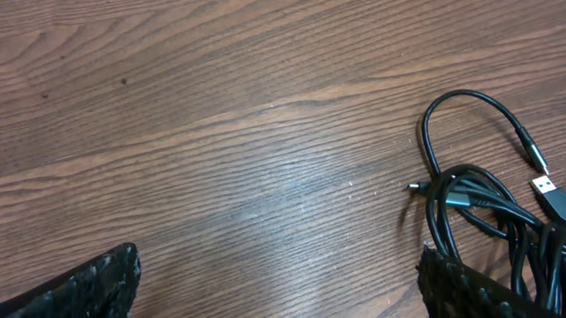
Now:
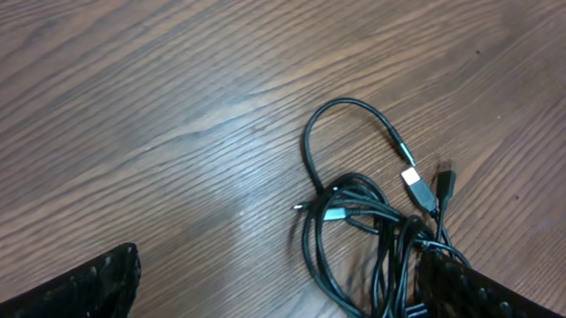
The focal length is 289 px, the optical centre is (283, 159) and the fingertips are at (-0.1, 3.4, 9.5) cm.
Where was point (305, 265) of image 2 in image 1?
[417, 254]
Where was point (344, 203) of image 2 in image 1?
[467, 191]
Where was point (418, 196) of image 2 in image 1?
[556, 207]
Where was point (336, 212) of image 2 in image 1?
[459, 198]
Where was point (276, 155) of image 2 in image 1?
[390, 135]
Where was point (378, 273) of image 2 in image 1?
[518, 279]
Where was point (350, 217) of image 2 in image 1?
[472, 212]
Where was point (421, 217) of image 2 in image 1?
[562, 229]
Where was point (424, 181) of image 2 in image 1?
[563, 192]
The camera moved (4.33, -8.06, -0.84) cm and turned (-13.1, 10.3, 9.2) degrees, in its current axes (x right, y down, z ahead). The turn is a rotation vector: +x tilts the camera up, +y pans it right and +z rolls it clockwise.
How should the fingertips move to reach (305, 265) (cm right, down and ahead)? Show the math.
In image 1: (417, 254)
Lens distortion: small
Without the rotation = (417, 254) rotated by (13.1, -10.3, -9.2) degrees = (361, 165)
Shift in y = 165 − 265 = -100 px
Pixels from centre = 165 − 159 = 6 px
Depth = (focal length × move down − pixels from centre × move ahead) / shift = (289 × (-8.06) − 6 × (-0.84)) / (-100) = (-2329.34 − (-5.04)) / (-100) = -2324.3 / (-100) = 23.2 cm
Right of the camera = (x − centre x) × depth / focal length = (305 − 283) × 23.2 / 289 = 1.8 cm
Down from the camera = (y − centre y) × depth / focal length = (265 − 159) × 23.2 / 289 = 8.5 cm
Offset = (right, down, depth) − fingertips = (1.8, 8.5, 23.2) − (-0.1, 3.4, 9.5) = (1.9, 5.1, 13.7) cm
Between the fingers? no
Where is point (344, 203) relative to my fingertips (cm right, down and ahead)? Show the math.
In image 1: (467, 191)
Lens distortion: small
Without the rotation = (467, 191) rotated by (13.1, -10.3, -9.2) degrees = (400, 101)
Shift in y = 101 − 203 = -102 px
Pixels from centre = 101 − 159 = -58 px
Depth = (focal length × move down − pixels from centre × move ahead) / shift = (289 × (-8.06) − (-58) × (-0.84)) / (-102) = (-2329.34 − 48.72) / (-102) = -2378.06 / (-102) = 23.3 cm
Right of the camera = (x − centre x) × depth / focal length = (344 − 283) × 23.3 / 289 = 4.9 cm
Down from the camera = (y − centre y) × depth / focal length = (203 − 159) × 23.3 / 289 = 3.5 cm
Offset = (right, down, depth) − fingertips = (4.9, 3.5, 23.3) − (-0.1, 3.4, 9.5) = (5.0, 0.1, 13.8) cm
Between the fingers? no
